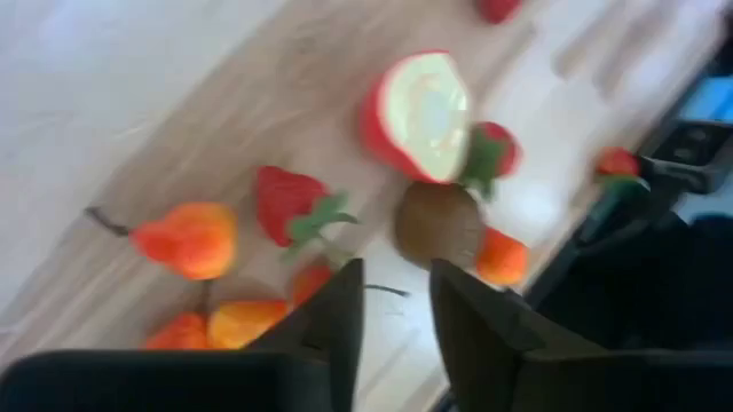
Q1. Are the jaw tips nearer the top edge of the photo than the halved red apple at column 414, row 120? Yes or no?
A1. No.

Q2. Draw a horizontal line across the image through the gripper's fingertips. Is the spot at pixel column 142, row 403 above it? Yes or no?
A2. No.

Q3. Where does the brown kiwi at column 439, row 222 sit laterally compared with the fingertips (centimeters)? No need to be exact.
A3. I'd say 2cm right.

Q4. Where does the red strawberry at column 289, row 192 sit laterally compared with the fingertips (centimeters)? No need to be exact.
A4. I'd say 4cm left.

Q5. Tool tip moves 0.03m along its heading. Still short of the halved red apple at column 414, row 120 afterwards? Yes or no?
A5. yes

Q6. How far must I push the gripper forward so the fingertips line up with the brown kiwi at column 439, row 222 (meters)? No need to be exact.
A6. Around 0.06m forward.

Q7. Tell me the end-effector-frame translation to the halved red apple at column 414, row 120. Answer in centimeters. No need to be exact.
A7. Go 1cm right, 4cm up and 6cm forward.

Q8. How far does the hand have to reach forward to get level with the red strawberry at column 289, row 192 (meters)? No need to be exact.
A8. 0.04m in the pointing direction.

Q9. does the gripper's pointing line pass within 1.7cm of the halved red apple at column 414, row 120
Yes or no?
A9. no

